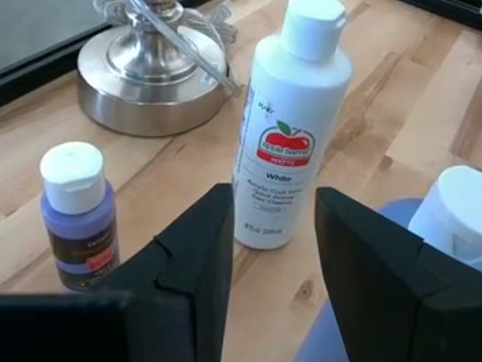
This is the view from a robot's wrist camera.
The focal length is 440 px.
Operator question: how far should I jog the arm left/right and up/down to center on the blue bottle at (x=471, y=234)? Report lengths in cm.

5.1 centimeters to the right and 1.0 centimeters down

